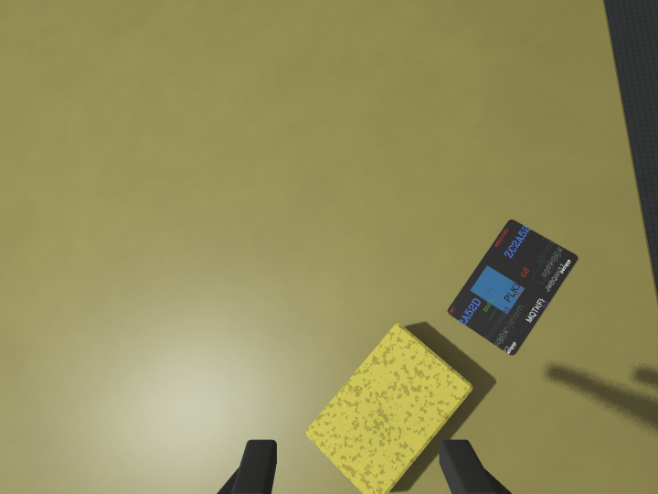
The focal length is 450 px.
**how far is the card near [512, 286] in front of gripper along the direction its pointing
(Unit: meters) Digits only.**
0.189

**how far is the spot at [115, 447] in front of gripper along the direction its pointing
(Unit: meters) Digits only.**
0.207

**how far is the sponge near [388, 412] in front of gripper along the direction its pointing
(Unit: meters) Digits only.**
0.147

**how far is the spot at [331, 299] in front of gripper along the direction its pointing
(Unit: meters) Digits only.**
0.215

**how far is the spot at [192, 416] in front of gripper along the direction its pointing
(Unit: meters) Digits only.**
0.203

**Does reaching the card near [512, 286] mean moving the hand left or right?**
right

